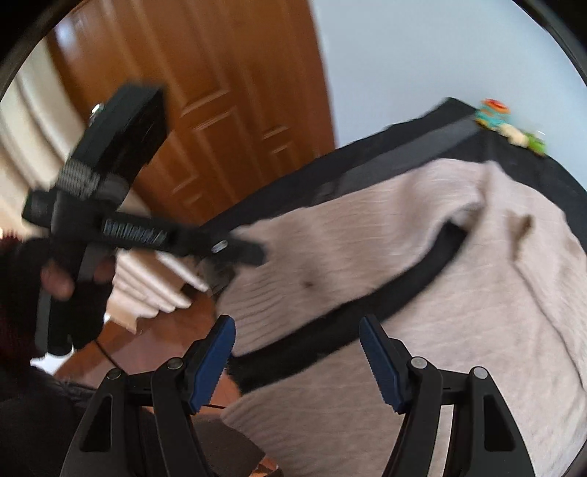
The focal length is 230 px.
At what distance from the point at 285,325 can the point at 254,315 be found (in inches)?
1.08

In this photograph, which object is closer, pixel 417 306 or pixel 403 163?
pixel 417 306

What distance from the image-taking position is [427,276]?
168mm

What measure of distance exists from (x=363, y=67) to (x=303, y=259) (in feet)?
2.32

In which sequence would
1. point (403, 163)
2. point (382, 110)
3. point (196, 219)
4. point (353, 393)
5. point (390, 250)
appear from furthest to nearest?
point (196, 219), point (382, 110), point (403, 163), point (390, 250), point (353, 393)

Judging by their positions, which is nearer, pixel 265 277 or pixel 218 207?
pixel 265 277

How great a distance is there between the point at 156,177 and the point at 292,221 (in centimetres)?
71.0

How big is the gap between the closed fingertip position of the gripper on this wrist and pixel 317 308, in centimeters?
4.5

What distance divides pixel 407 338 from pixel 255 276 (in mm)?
136

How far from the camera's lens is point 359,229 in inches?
7.69

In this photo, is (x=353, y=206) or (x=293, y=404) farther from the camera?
(x=353, y=206)

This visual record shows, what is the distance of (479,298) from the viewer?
0.457 ft

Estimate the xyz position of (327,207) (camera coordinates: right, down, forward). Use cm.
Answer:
(3.1, -4.3, 21.5)

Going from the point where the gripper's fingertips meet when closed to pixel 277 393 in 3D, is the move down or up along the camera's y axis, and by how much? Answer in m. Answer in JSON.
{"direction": "down", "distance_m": 0.066}

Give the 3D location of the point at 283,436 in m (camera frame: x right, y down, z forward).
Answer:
(-0.009, 0.131, 0.122)

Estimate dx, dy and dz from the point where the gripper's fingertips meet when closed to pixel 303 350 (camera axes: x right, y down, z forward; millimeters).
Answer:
(6, 38, 30)

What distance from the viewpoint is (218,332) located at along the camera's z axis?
0.305 ft

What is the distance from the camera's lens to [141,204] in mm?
680

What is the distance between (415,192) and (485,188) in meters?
0.09

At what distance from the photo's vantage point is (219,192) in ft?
2.85

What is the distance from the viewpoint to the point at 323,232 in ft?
0.66

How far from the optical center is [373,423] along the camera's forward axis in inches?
4.45

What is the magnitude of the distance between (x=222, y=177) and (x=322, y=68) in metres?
0.60

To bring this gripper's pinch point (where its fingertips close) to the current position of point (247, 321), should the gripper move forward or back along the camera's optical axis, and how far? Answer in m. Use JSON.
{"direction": "forward", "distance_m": 0.049}

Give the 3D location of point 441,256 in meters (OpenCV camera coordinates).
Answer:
(0.132, 0.004, 0.174)

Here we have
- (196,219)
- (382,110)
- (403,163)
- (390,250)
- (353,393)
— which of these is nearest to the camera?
(353,393)

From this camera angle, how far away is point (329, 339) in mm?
161
